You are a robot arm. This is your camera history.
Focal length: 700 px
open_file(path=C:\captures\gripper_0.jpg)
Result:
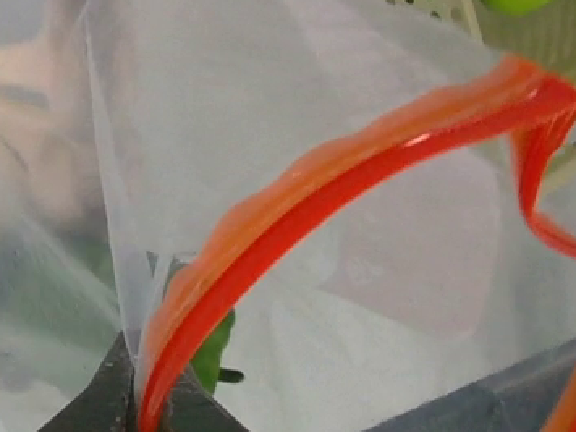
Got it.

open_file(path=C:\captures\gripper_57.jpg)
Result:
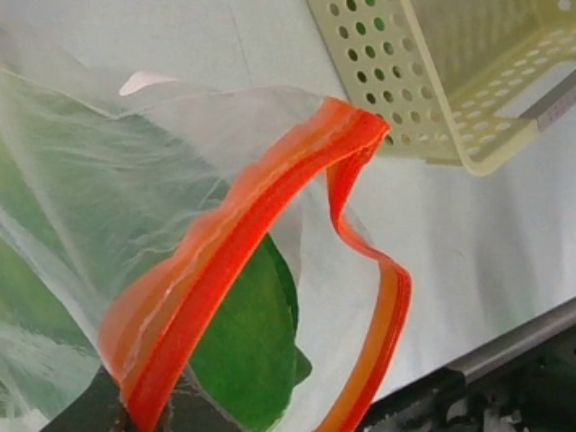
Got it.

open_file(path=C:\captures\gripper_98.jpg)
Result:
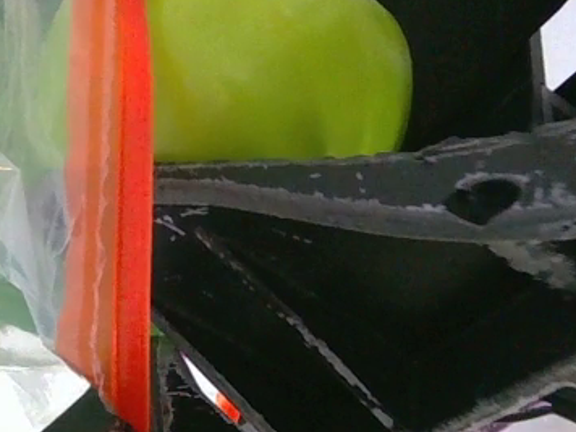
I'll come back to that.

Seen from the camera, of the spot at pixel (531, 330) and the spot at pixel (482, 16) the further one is the spot at pixel (482, 16).
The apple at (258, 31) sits 4.9 inches from the camera.
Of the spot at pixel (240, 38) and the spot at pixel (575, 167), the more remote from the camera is the spot at pixel (240, 38).
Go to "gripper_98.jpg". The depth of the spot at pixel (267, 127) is 4.9 inches.
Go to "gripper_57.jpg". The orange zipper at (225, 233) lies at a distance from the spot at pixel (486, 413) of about 19.9 inches.
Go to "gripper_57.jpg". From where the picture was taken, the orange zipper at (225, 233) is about 4.2 inches away.
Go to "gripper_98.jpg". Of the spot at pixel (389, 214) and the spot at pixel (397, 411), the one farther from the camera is the spot at pixel (397, 411).
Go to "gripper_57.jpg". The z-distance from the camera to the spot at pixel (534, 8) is 22.5 inches.
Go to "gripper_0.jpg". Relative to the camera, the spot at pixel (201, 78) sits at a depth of 15.2 inches.
